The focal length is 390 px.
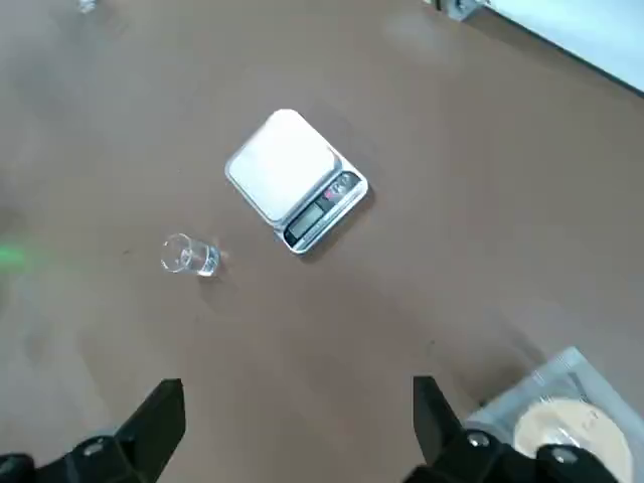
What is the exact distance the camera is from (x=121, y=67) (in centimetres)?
82.9

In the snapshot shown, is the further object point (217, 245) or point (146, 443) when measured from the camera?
point (217, 245)

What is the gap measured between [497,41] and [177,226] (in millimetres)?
578

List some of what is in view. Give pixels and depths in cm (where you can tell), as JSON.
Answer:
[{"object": "small beaker", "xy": [189, 254]}, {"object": "balance", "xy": [291, 178], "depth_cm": 57.5}]

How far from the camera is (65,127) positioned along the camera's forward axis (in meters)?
0.85

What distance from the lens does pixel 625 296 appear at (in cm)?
43.0

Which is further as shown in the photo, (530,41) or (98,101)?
(98,101)

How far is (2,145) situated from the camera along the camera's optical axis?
36.07 inches

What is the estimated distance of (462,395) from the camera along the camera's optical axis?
18.25 inches

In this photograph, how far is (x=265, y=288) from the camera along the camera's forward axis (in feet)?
1.94

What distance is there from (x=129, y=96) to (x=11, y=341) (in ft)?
1.77

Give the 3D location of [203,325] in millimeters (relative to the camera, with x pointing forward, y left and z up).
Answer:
(613, 188, -130)

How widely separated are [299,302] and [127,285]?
0.34 m

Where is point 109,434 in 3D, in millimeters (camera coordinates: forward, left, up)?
(628, 348, -311)

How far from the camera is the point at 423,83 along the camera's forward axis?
22.63 inches

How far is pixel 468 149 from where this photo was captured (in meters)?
0.53

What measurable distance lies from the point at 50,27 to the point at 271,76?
2.259 feet

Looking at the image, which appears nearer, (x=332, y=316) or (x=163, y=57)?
(x=332, y=316)
